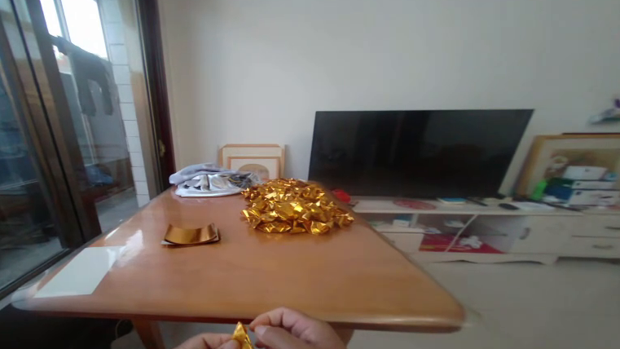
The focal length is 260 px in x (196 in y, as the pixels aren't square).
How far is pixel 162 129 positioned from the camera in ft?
4.992

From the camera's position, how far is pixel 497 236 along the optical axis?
7.391 feet

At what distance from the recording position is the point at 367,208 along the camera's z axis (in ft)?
6.140

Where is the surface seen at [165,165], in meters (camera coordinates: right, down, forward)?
(-0.951, -0.092, 1.582)

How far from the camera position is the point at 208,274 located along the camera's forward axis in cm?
47.6

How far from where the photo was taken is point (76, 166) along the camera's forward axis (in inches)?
29.40

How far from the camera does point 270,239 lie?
72.6 cm

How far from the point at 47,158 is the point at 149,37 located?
1138 millimetres

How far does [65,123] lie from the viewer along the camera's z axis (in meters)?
0.695

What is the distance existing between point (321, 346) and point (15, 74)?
112.8 centimetres

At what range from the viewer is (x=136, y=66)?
141.6cm

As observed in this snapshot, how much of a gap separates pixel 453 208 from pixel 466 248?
15.78 inches

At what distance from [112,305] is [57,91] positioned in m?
0.841

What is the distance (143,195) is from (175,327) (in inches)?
51.11

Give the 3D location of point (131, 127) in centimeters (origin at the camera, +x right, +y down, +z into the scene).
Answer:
(-114.5, -42.1, 150.9)

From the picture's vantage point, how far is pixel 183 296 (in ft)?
1.306

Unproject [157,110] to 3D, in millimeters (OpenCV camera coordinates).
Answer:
(-915, -534, 1473)
